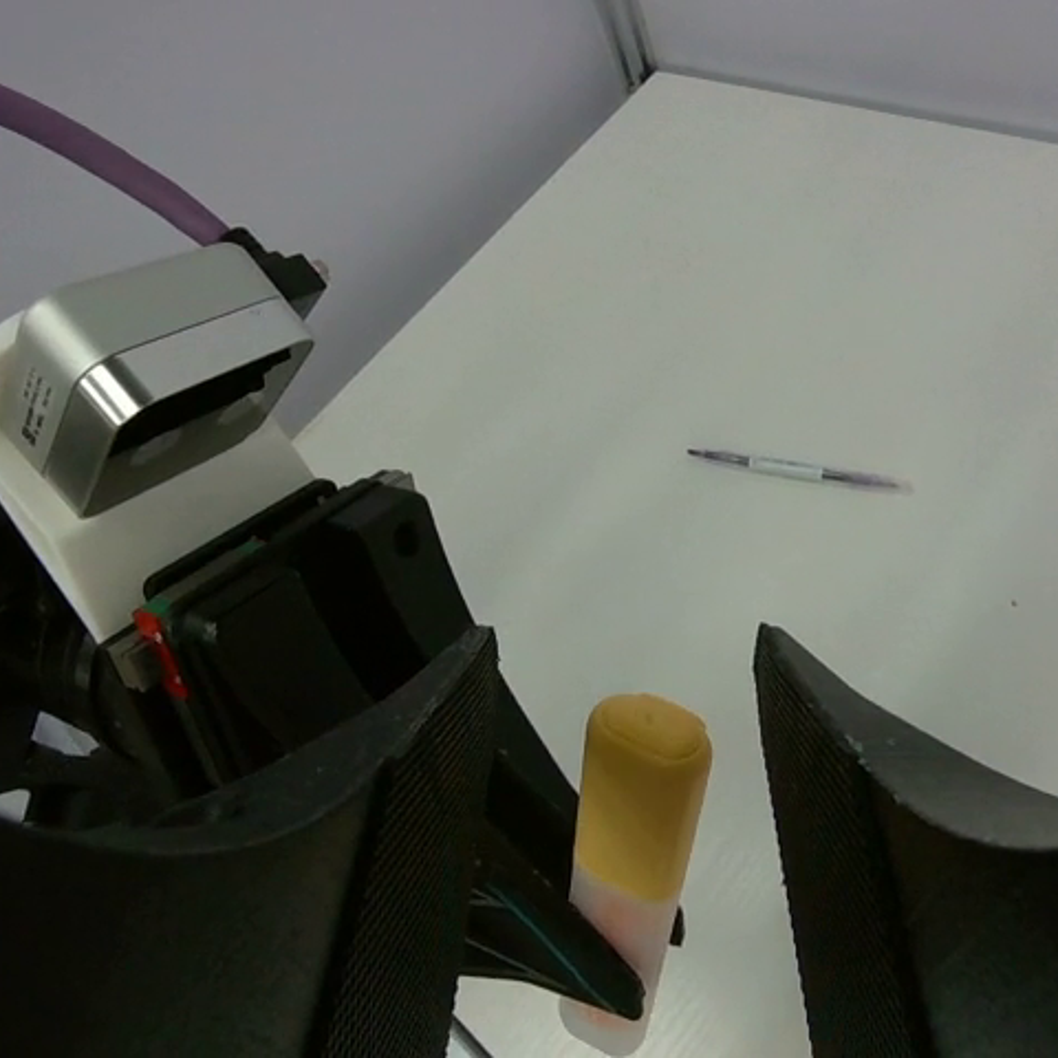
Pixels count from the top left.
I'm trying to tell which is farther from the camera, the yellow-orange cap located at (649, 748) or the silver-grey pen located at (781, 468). silver-grey pen
